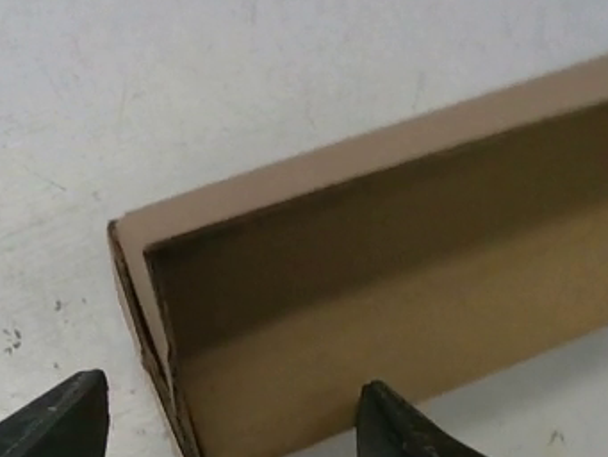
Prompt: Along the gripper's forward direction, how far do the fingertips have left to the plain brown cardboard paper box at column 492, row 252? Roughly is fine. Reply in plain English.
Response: I'd say 61mm.

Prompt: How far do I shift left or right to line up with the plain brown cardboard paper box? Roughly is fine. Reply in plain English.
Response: About 73mm right, I think.

